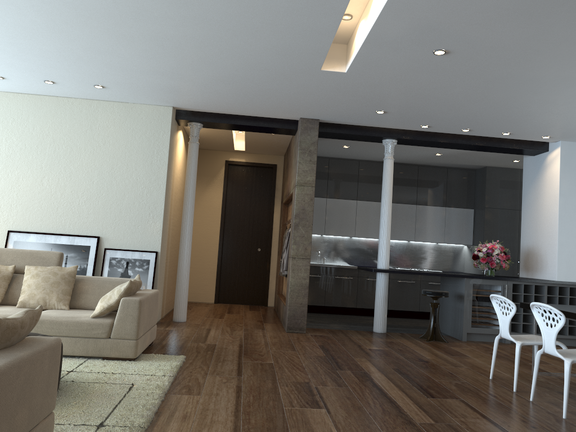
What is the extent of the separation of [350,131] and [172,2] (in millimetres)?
3942

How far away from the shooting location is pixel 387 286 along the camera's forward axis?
24.4ft

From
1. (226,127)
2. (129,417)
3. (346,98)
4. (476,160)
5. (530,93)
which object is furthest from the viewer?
(476,160)

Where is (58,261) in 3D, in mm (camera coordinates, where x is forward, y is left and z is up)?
(5214, 2396, -479)

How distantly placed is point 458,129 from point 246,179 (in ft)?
14.3

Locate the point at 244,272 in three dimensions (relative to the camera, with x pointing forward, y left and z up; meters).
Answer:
(9.83, 0.85, -1.11)

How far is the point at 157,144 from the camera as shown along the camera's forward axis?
22.5 ft

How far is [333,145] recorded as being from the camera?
28.5ft

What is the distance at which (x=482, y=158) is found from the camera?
8.95 meters

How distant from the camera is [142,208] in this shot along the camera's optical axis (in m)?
6.78

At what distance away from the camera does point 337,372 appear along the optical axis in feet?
15.4

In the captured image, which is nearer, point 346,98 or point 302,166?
point 346,98

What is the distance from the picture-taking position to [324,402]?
12.3 feet

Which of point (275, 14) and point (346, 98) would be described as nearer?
point (275, 14)

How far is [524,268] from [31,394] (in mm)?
7659

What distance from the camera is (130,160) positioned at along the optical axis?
6806 mm

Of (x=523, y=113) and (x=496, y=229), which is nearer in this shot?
(x=523, y=113)

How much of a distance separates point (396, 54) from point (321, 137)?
3140 millimetres

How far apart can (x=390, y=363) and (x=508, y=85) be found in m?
3.18

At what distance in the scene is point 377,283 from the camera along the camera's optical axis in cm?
745

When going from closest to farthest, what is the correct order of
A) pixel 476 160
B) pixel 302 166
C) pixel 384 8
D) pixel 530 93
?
pixel 384 8
pixel 530 93
pixel 302 166
pixel 476 160

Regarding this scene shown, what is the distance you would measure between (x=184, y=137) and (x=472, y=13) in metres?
5.46

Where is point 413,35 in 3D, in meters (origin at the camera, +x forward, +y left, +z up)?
(4.22, -1.06, 1.53)
